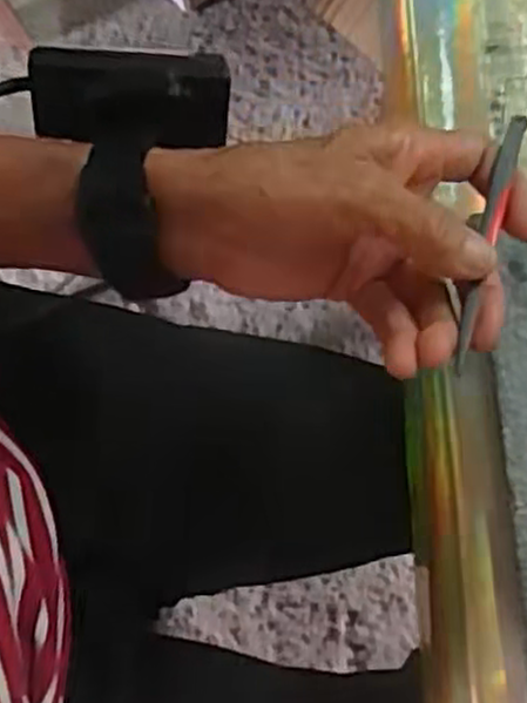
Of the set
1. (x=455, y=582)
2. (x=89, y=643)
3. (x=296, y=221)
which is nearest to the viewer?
(x=296, y=221)

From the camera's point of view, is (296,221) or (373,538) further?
(373,538)

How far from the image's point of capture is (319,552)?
0.493 meters

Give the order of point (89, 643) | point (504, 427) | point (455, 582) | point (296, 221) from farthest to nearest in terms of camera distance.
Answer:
point (89, 643), point (455, 582), point (504, 427), point (296, 221)

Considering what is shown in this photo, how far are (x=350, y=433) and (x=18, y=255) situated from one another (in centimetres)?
24.3

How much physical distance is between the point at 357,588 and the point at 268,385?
48.4 cm

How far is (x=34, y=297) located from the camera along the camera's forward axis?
471mm

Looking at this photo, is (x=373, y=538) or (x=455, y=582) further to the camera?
(x=373, y=538)

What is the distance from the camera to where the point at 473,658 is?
40.2cm

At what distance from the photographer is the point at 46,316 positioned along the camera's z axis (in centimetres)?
47.5

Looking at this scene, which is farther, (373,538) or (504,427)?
(373,538)

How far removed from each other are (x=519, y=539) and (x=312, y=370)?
0.194 metres

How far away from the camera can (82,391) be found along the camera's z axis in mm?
485

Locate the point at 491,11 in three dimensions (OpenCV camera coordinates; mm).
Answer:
(123, -185, 437)

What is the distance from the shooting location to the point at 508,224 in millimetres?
299

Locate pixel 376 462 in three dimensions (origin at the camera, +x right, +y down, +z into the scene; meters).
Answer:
(0.067, 0.065, 0.497)

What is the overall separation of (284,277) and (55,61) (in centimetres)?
11.0

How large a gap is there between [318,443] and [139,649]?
0.145 meters

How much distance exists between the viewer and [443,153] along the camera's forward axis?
0.975 ft

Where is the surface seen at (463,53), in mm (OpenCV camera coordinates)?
(108, -162, 441)

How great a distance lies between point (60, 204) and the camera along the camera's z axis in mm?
296

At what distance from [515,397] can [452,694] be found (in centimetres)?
15.6

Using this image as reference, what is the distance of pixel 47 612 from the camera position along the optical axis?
34.5 centimetres
